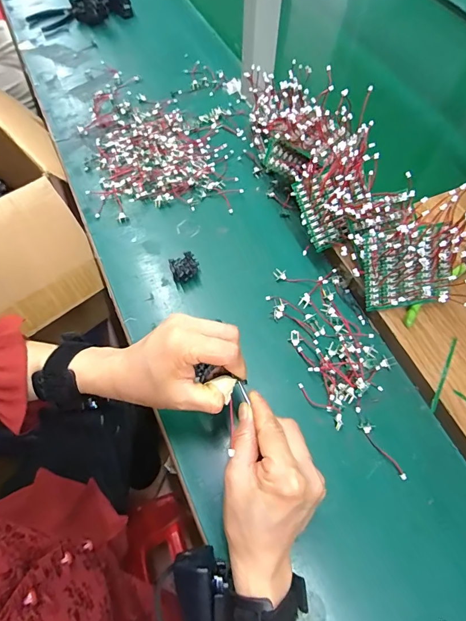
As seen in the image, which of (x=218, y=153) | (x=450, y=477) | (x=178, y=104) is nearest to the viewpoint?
(x=450, y=477)

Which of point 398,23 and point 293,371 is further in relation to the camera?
point 398,23

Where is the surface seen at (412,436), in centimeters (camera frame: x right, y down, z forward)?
(17.8, 12.6, 37.6)

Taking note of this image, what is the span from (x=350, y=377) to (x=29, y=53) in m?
0.776

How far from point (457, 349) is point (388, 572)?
0.220 m

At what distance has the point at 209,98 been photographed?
62.6cm

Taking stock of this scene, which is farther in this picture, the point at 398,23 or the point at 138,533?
the point at 398,23

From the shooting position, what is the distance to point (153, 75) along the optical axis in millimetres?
657

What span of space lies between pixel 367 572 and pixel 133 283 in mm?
374

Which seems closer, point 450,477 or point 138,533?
point 450,477

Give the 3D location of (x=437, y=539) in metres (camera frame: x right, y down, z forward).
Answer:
(0.180, 0.202, 0.333)

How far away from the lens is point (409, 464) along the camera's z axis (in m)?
0.364

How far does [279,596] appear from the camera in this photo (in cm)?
26.4

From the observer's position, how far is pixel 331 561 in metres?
0.334

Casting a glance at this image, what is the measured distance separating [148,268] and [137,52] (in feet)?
1.586

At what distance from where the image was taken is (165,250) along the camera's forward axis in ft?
1.580

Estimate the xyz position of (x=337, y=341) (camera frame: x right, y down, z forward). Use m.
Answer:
(0.115, 0.034, 0.418)

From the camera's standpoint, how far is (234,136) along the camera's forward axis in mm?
573

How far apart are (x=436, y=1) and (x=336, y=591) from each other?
109.5cm

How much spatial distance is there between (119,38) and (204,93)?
24.6cm

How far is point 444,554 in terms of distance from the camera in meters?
0.328

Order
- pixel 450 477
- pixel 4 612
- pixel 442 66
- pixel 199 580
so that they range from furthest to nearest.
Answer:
pixel 442 66 → pixel 450 477 → pixel 199 580 → pixel 4 612

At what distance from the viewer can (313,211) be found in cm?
43.5
